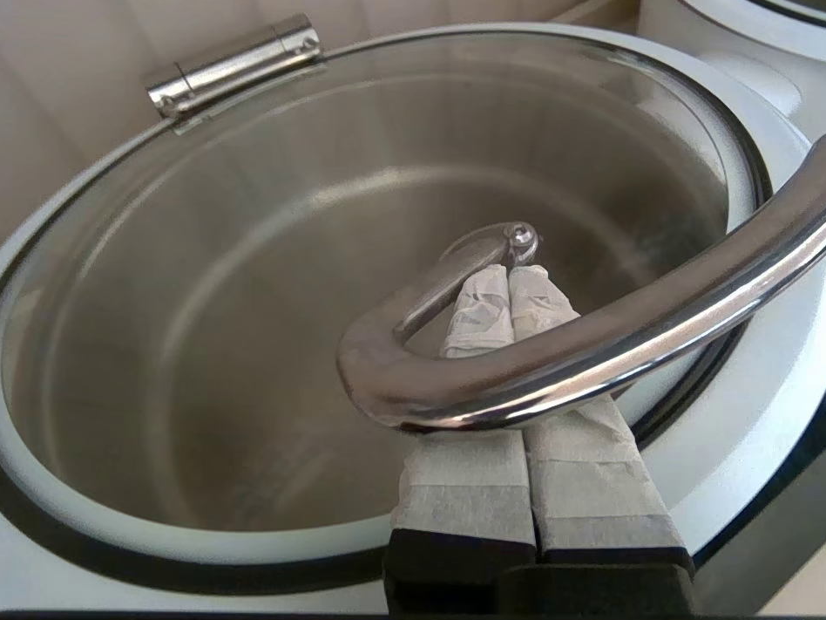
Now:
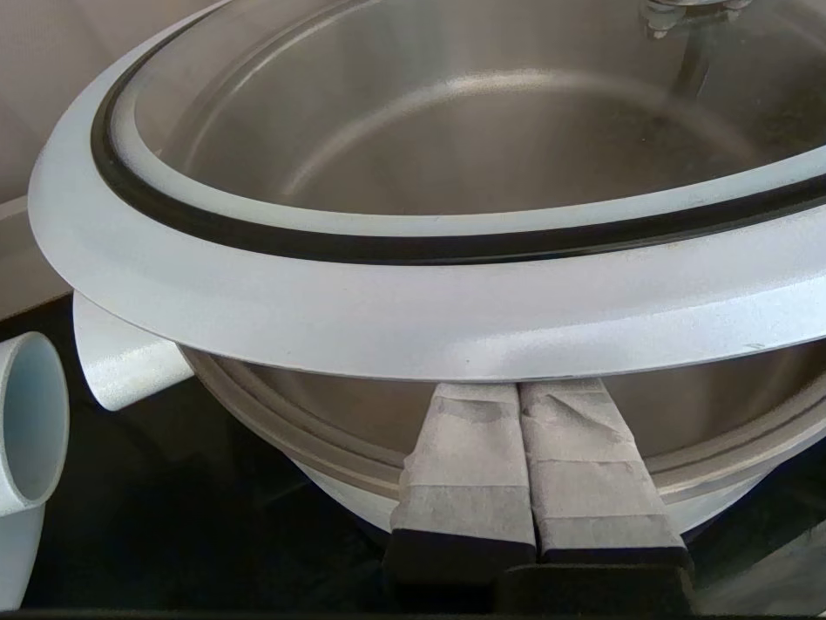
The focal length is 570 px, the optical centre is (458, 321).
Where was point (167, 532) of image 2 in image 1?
out of view
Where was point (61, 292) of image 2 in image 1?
out of view
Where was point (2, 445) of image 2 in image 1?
out of view
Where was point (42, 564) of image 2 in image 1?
out of view
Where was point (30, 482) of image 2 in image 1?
out of view
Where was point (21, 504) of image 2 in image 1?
out of view
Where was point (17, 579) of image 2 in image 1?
out of view
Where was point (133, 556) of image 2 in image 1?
out of view
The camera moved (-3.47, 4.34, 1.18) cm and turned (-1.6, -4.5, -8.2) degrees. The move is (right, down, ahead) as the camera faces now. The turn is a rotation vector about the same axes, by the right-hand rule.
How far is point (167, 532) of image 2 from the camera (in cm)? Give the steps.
Same point in image 1: out of view, so can't triangulate
Depth: about 27.1 cm
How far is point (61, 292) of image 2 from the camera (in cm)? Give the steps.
Same point in image 1: out of view, so can't triangulate
Depth: about 36.4 cm
